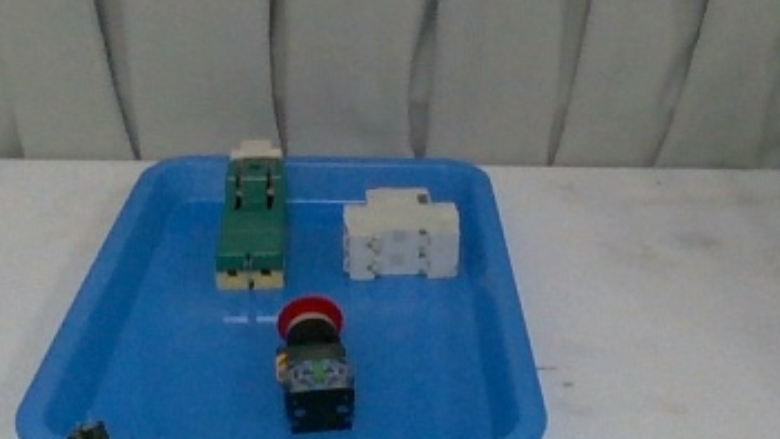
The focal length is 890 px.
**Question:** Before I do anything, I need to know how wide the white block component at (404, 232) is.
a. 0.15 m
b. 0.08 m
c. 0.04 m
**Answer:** b

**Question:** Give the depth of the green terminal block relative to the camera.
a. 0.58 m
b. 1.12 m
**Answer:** a

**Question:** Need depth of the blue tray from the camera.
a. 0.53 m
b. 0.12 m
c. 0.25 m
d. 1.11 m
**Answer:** a

